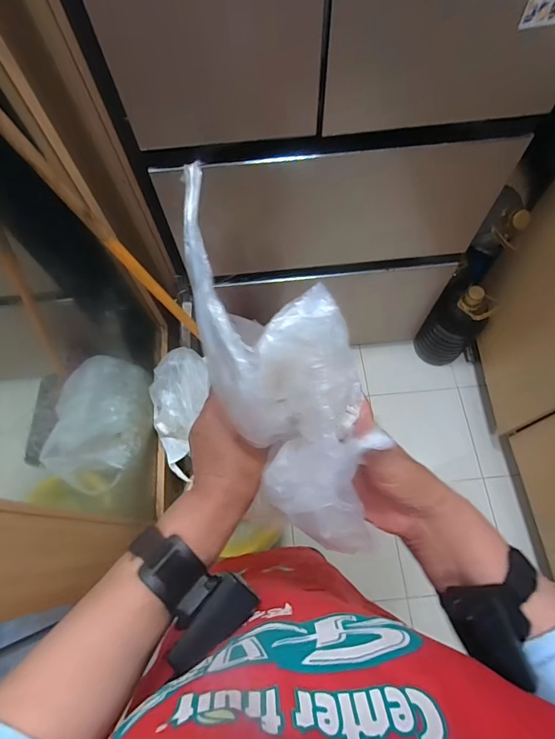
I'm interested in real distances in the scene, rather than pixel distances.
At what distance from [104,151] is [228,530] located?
0.857m

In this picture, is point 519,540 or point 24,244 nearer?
point 24,244

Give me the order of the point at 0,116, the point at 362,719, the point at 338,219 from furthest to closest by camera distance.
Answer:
1. the point at 338,219
2. the point at 0,116
3. the point at 362,719

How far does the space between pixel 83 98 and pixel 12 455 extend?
118.2cm

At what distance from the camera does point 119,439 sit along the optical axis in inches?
41.74

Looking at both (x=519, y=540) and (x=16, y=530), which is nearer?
(x=16, y=530)

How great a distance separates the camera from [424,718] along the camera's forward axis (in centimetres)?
18.3

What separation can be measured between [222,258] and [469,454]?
98.3 centimetres

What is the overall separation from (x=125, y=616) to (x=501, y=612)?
9.93 inches

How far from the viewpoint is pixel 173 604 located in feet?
0.943

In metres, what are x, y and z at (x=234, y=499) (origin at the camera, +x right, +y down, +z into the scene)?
(-0.034, 0.103, 0.320)

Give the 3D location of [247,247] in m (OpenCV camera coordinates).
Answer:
(-0.092, -0.370, 1.224)

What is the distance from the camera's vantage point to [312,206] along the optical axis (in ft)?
3.665

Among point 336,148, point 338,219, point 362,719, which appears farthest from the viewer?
point 338,219

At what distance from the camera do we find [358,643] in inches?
9.22

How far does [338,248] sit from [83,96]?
0.679m

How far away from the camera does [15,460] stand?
141.0cm

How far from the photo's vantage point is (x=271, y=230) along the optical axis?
46.66 inches

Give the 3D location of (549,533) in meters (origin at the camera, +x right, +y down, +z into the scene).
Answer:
(0.642, 0.387, 0.952)

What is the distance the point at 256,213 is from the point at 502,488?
1.099 metres

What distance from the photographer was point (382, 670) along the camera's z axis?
210mm

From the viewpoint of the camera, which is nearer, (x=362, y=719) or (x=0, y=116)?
(x=362, y=719)

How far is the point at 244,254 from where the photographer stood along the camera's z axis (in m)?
1.232
